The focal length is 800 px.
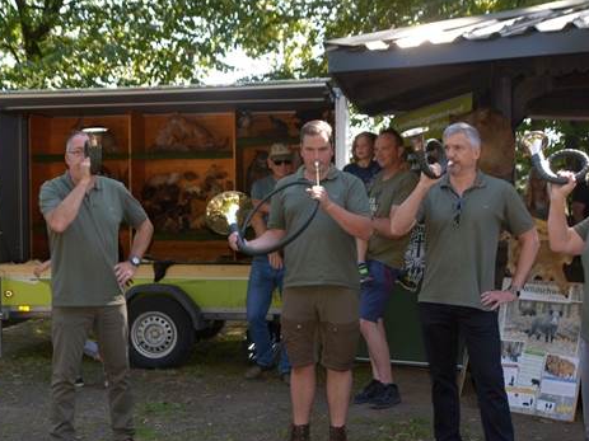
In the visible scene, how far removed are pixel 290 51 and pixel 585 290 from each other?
12.6 metres

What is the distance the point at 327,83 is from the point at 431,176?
3.46m

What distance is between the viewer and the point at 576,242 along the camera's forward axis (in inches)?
158

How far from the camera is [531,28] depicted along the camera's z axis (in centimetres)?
565

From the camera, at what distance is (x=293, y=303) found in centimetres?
492

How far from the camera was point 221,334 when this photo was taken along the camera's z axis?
10.6 metres

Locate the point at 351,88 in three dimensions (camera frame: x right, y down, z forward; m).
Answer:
(0.52, -1.23, 7.70)

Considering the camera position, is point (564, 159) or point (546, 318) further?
point (564, 159)

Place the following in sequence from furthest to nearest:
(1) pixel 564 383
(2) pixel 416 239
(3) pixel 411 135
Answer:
(3) pixel 411 135, (2) pixel 416 239, (1) pixel 564 383

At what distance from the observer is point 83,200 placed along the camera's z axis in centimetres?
478

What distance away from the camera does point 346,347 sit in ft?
16.0

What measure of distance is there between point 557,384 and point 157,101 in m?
4.61

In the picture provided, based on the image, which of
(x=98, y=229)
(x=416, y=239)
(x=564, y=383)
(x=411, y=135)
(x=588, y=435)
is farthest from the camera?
(x=411, y=135)

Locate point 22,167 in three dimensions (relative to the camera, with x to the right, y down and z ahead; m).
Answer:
(-3.10, -0.61, 8.97)

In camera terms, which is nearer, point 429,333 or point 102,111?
point 429,333

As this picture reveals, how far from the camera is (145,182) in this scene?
33.0 ft

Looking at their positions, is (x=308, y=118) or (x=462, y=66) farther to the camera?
(x=308, y=118)

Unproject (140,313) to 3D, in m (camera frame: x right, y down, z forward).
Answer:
(-1.56, 0.94, 8.00)

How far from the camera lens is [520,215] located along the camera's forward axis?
4.45 m

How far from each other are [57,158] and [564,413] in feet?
20.9

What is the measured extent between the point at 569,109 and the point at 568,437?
15.6 feet

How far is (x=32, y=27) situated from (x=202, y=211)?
5.88 meters

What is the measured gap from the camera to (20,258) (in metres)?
8.64
